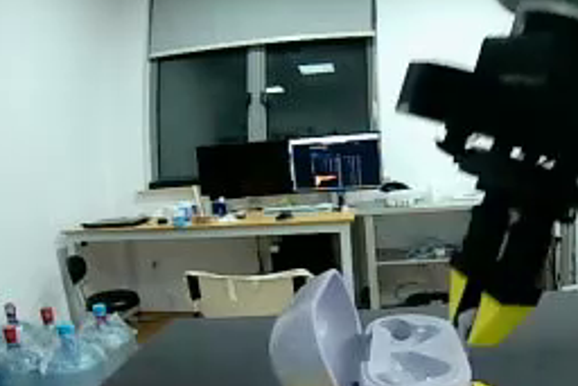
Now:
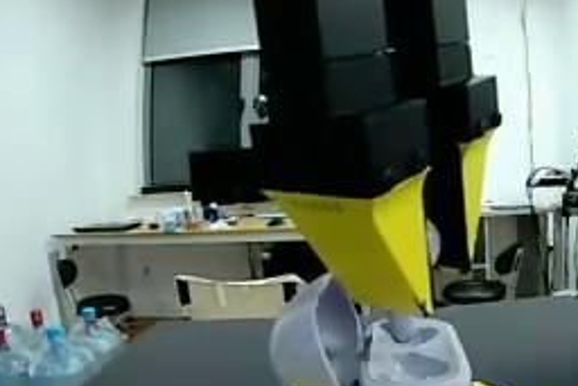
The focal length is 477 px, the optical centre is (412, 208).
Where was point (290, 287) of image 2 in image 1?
[299, 282]
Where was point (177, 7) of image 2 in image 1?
[182, 2]
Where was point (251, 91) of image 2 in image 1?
[258, 85]
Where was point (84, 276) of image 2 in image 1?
[94, 272]
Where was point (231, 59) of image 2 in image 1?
[238, 53]
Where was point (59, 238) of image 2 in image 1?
[68, 234]
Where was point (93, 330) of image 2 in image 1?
[104, 326]
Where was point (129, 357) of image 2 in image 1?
[140, 358]
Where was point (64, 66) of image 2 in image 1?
[70, 63]
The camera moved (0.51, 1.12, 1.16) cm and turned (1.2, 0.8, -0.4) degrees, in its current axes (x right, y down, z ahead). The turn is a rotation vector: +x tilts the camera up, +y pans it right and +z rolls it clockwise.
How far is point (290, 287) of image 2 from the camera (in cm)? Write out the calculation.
In image 1: (299, 282)
Lens distortion: small
Without the rotation = (299, 282) rotated by (-1.2, -0.8, 0.4) degrees = (291, 292)
Parallax in y = 292 − 287 = 5 px, too small to triangulate
Depth by eye ≈ 148.0 cm
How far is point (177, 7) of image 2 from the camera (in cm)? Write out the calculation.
In image 1: (182, 2)
Lens distortion: too large to triangulate
Depth by eye ≈ 272.4 cm
